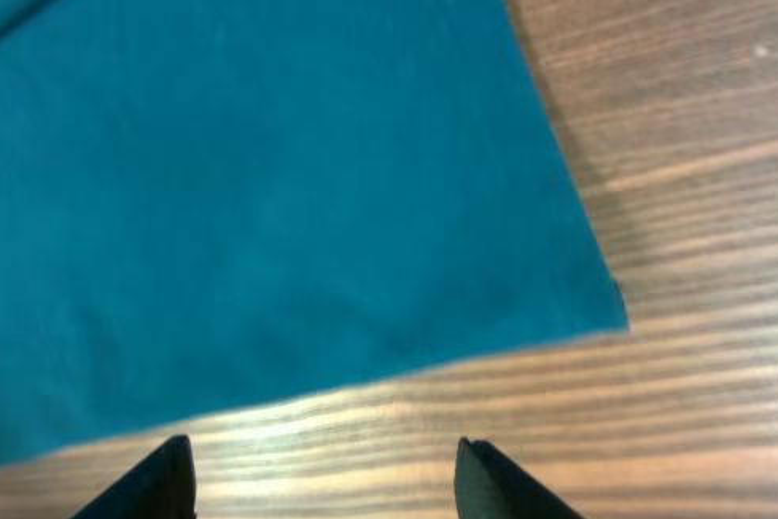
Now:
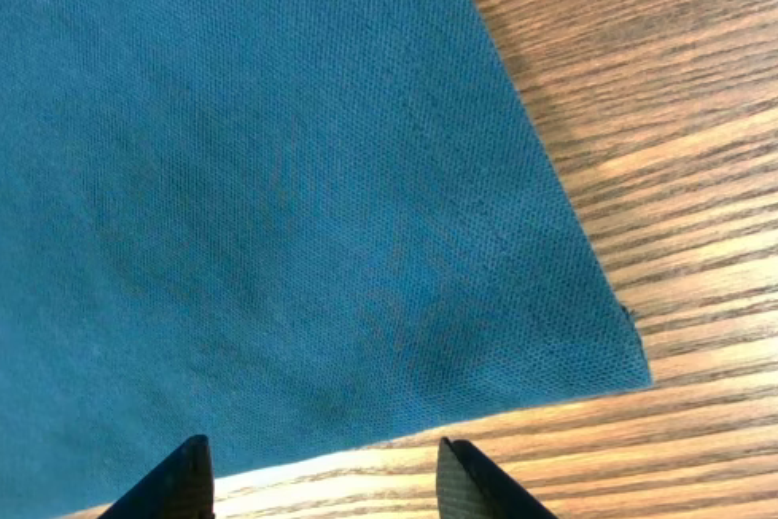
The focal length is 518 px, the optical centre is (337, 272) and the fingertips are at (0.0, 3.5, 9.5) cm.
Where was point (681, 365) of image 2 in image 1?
[653, 327]
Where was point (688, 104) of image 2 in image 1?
[664, 147]
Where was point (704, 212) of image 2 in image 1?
[673, 220]
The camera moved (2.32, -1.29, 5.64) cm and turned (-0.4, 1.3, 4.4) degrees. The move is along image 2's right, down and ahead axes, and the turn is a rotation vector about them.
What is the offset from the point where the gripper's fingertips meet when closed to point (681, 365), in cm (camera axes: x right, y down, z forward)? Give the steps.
Match in image 1: (653, 327)
Lens distortion: small
Corrected for the turn = (653, 327) rotated by (0.4, -1.3, -4.4) degrees = (640, 299)
Disparity in y = 299 - 365 = -66 px
Pixels from centre = 299 - 272 = 27 px
Depth = (focal length · move down - pixels from centre · move ahead) / disparity = (518 · (-1.29) - 27 · 5.64) / (-66) = (-668.22 - 152.28) / (-66) = -820.5 / (-66) = 12.4 cm
Right of the camera ≈ 8.4 cm
Down from the camera ≈ 2.3 cm
Offset = (right, down, depth) - fingertips = (8.4, 2.3, 12.4) - (0.0, 3.5, 9.5) = (8.4, -1.2, 2.9) cm
Between the fingers? no
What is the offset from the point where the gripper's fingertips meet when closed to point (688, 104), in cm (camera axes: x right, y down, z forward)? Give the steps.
Match in image 1: (664, 147)
Lens distortion: small
Corrected for the turn = (664, 147) rotated by (0.4, -1.3, -4.4) degrees = (638, 121)
Disparity in x = 638 - 688 = -50 px
Pixels from centre = 638 - 337 = 301 px
Depth = (focal length · move right - pixels from centre · move ahead) / disparity = (518 · 2.32 - 301 · 5.64) / (-50) = (1201.76 - 1697.64) / (-50) = -495.88 / (-50) = 9.9 cm
Right of the camera = (x - centre x) · depth / focal length = (688 - 337) · 9.9 / 518 = 6.7 cm
Down from the camera = (y - centre y) · depth / focal length = (104 - 272) · 9.9 / 518 = -3.2 cm
Offset = (right, down, depth) - fingertips = (6.7, -3.2, 9.9) - (0.0, 3.5, 9.5) = (6.7, -6.7, 0.4) cm
Between the fingers? no
